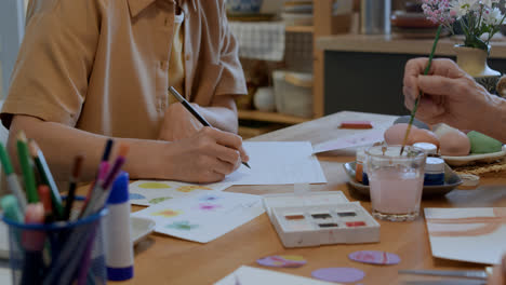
straight-line distance the ceramic plate at pixel (427, 189) to the white paper at pixel (203, 215) = 295 mm
the watercolor paint set at pixel (321, 221) ↔ the pen at pixel (194, 111) distance = 349 mm
camera range to the ceramic plate at pixel (427, 189) = 1169 mm
